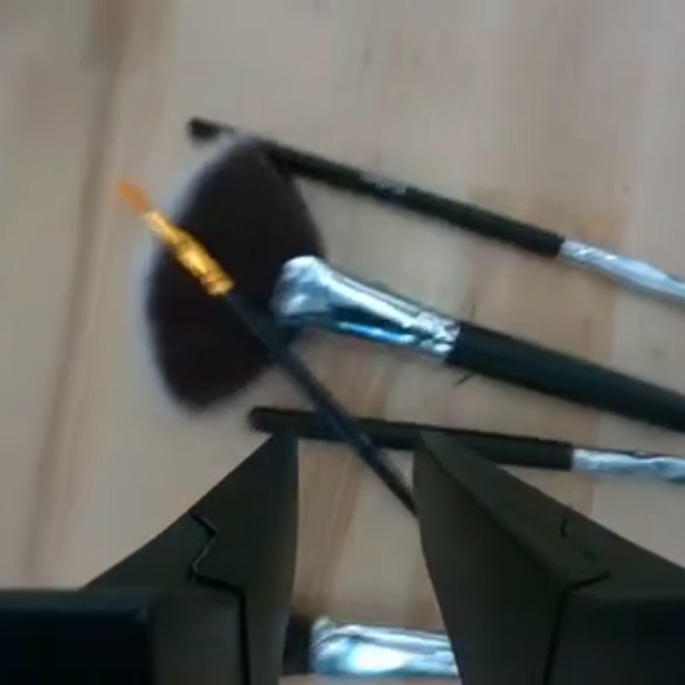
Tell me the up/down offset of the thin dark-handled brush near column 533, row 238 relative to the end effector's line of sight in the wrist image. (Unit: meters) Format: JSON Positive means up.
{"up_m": 0.03}
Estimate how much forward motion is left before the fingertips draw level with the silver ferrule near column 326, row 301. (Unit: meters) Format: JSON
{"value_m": 0.05}
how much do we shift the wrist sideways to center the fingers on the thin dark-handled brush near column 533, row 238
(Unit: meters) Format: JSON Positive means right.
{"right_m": 0.05}
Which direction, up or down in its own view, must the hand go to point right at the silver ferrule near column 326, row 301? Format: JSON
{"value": "up"}
